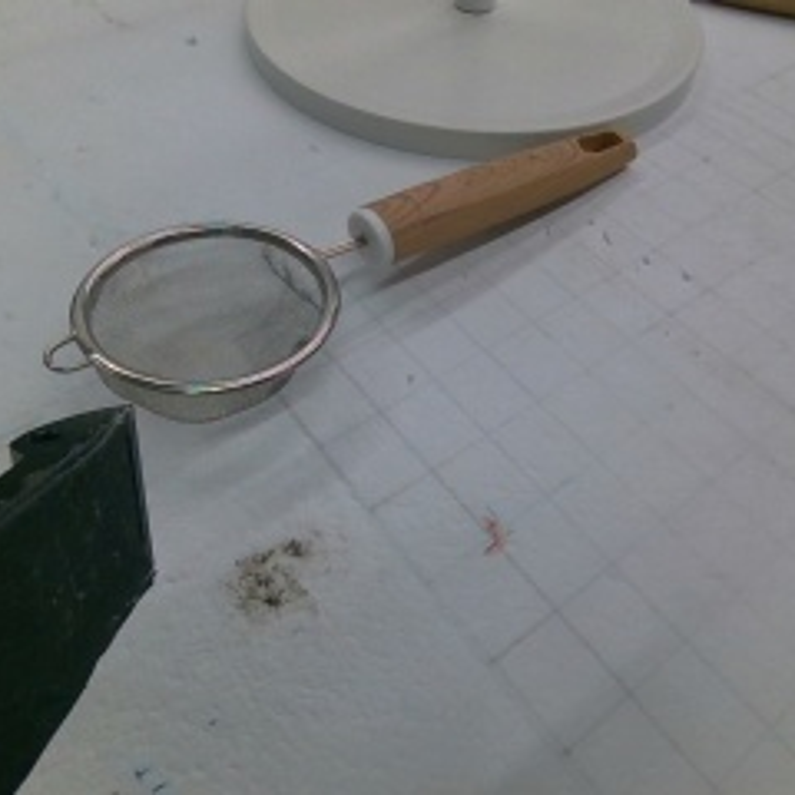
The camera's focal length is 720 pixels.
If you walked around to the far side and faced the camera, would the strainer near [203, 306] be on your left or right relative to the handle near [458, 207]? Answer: right
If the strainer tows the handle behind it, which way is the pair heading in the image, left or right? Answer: left
